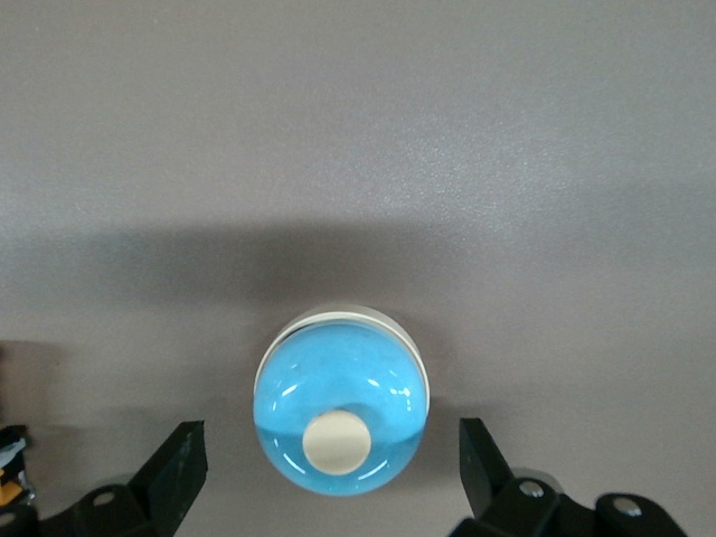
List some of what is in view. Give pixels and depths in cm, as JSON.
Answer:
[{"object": "blue bell", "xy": [342, 405], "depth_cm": 12.9}]

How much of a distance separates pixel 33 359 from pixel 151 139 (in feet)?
0.318

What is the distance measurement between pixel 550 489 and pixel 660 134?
0.425 ft

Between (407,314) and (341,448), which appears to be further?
(407,314)

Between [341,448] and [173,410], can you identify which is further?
[173,410]

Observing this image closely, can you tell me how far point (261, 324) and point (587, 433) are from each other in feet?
0.439

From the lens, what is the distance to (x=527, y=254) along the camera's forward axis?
0.525 feet

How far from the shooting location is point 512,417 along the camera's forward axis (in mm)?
168

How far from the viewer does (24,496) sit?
16.9cm

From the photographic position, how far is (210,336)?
0.165m

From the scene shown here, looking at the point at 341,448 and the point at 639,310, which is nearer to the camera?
the point at 341,448

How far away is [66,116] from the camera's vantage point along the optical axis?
15.5 centimetres

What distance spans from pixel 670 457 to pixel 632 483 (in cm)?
1.8

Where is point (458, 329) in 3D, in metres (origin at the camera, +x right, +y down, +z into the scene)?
(0.037, 0.022, 0.164)

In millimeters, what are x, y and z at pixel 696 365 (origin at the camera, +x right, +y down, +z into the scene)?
(129, 36, 165)

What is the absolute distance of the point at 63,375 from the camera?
16.6cm

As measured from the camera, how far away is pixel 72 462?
0.170m

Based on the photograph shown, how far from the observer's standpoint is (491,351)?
165 mm
